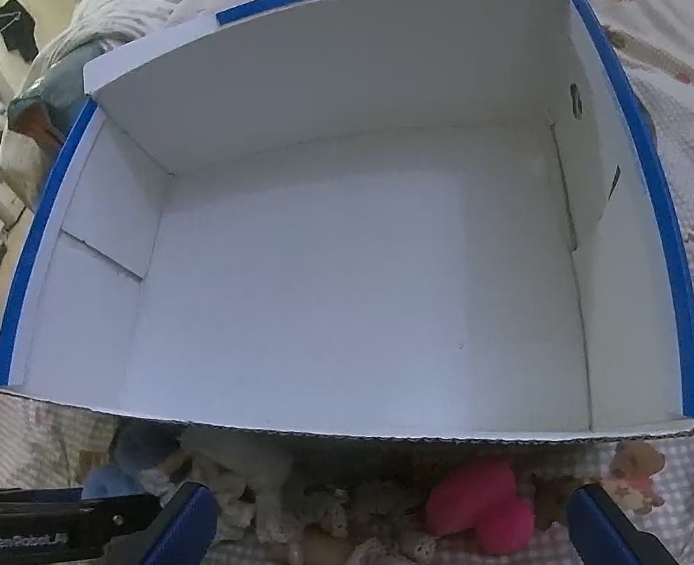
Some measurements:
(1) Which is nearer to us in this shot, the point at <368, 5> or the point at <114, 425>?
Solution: point at <368, 5>
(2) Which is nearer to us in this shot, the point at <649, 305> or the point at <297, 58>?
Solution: point at <649, 305>
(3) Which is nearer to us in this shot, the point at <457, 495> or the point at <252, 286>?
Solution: point at <457, 495>
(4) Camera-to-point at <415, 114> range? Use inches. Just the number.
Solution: 11
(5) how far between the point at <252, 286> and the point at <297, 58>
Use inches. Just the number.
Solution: 6
